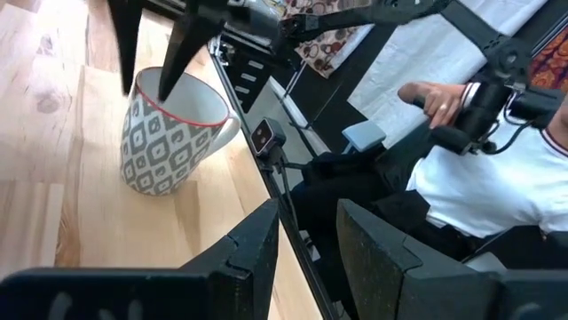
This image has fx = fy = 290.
whats the distance gripper tips -> the grey-and-white patterned mug
Use cm.

16.5 cm

